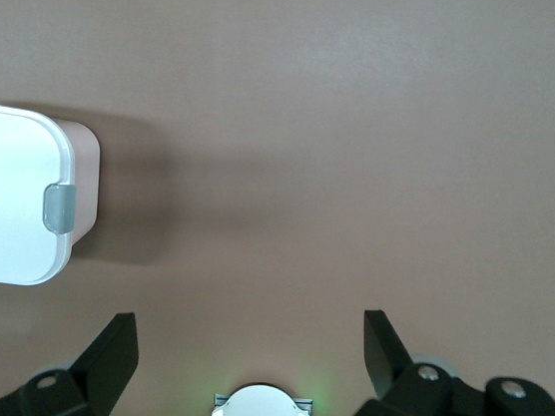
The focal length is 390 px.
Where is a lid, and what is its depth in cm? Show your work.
Location: (13, 154)
Opposite edges: (14, 109), (14, 283)
Span in the image = 283 - 109 = 174 px
True span ≈ 23.8 cm
Depth = focal length * true span / span in the image = 390 * 23.8 / 174 = 53.3 cm
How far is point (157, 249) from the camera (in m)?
0.676
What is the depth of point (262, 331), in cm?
70.0
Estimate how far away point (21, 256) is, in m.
0.515
